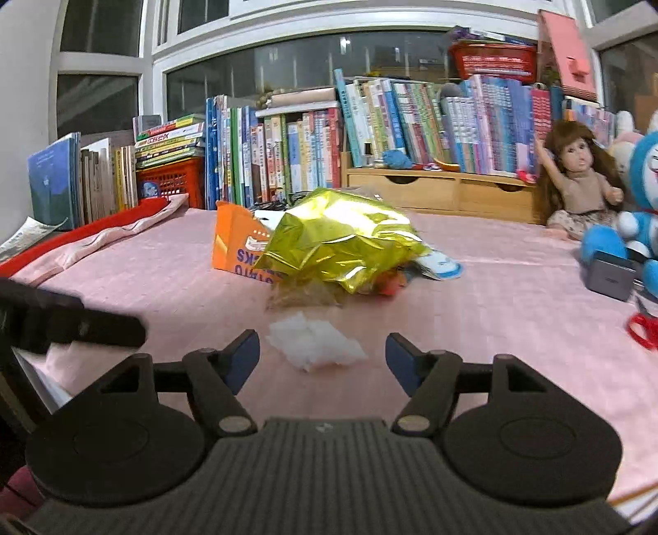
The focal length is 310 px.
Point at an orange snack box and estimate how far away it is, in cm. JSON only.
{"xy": [236, 243], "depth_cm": 34.1}
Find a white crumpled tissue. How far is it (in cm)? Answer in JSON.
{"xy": [316, 342], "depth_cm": 23.0}
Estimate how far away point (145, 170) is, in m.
0.74
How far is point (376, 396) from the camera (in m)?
0.17
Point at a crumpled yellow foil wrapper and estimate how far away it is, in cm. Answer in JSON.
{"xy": [341, 243], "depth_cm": 27.0}
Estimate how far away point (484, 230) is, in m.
0.48
